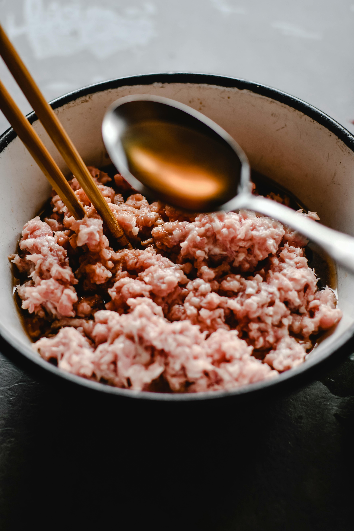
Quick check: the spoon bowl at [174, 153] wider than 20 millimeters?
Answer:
Yes.
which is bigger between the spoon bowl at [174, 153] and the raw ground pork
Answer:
The raw ground pork is bigger.
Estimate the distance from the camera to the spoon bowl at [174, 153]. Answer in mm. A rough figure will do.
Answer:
Roughly 219 millimeters.
